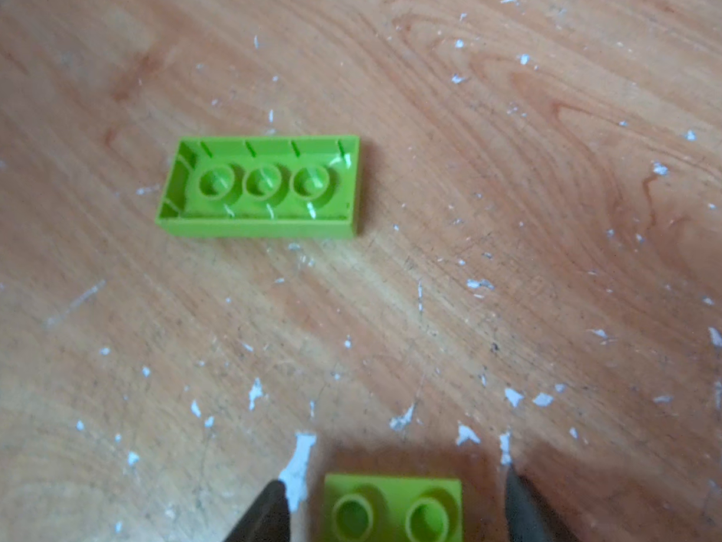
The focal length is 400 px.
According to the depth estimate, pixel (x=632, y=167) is 13.1 cm from the camera.
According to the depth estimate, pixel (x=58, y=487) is 12.3 cm from the camera.
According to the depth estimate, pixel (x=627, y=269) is 11.9 cm from the camera.
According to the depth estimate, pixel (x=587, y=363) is 11.1 cm from the camera.
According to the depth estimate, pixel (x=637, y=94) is 14.2 cm from the camera.
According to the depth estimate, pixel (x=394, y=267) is 13.2 cm from the camera.
